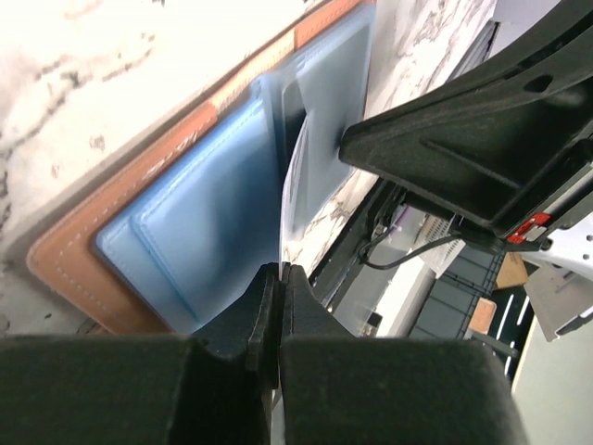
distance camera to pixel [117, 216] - 8.4 cm.
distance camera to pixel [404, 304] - 243.1 cm.
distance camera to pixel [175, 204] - 9.5 cm.
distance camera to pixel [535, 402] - 248.8 cm.
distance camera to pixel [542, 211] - 15.8 cm.
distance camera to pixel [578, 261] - 34.4 cm.
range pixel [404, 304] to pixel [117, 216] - 251.8 cm.
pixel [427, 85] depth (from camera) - 34.5 cm.
